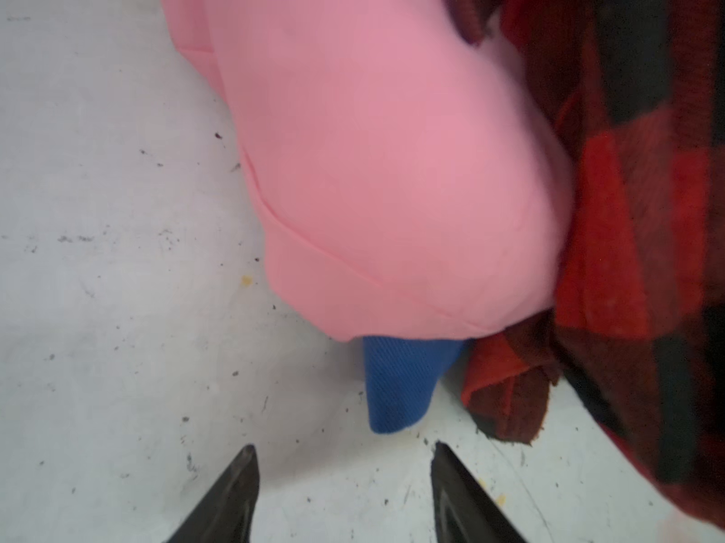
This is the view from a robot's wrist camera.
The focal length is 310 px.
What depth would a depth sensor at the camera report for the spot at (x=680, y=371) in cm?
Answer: 6.5 centimetres
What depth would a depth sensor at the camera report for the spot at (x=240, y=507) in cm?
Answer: 7.1 centimetres
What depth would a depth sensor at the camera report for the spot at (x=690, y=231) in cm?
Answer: 6.5 centimetres
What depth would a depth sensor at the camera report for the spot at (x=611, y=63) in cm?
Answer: 5.7 centimetres
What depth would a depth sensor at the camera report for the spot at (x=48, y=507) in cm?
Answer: 9.2 centimetres
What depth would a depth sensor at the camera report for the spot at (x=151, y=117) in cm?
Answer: 12.5 centimetres
